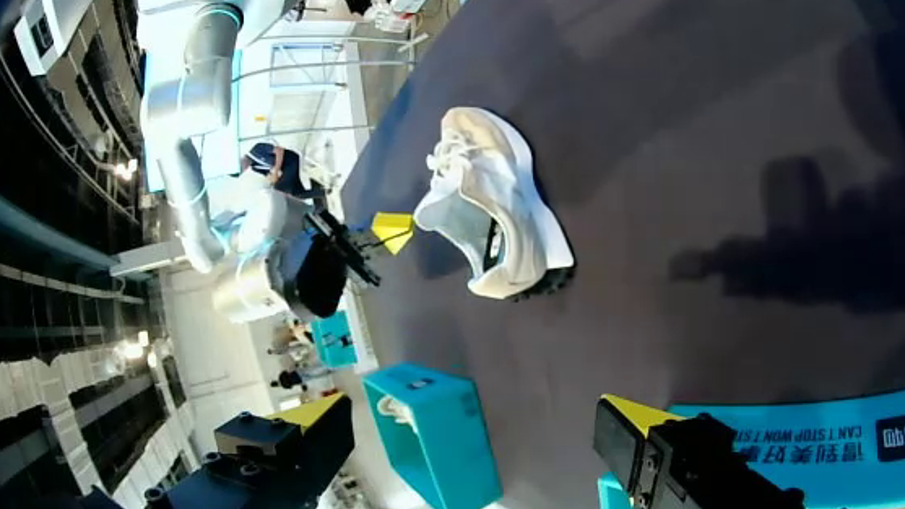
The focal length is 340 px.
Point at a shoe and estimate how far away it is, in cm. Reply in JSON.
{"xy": [494, 199], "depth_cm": 37.4}
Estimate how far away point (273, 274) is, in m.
0.386
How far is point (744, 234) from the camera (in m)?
0.230
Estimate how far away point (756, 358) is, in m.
0.230
